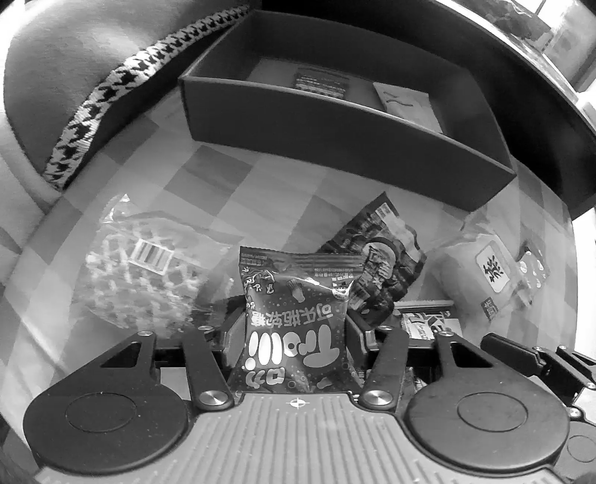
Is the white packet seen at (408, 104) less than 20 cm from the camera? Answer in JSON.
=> {"estimate": false}
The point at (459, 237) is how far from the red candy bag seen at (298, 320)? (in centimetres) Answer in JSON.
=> {"estimate_cm": 13.9}
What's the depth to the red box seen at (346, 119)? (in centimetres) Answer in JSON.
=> {"estimate_cm": 17.7}
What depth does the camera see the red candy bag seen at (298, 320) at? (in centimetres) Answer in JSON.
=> {"estimate_cm": 14.1}
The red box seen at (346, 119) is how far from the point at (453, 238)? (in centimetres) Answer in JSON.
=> {"estimate_cm": 11.9}
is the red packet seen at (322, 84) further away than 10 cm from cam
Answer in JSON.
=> {"estimate": true}
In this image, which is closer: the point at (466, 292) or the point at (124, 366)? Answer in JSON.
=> {"estimate": "point at (124, 366)"}
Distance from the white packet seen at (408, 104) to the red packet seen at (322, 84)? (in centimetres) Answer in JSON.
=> {"estimate_cm": 9.5}
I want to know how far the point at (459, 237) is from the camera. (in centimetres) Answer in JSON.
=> {"estimate_cm": 18.7}
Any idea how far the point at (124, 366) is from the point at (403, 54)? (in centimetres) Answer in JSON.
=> {"estimate_cm": 37.2}
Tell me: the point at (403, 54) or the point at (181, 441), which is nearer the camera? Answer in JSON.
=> {"estimate": "point at (181, 441)"}
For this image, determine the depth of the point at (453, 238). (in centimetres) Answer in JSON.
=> {"estimate_cm": 19.0}
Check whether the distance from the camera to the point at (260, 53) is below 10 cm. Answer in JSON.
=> {"estimate": false}
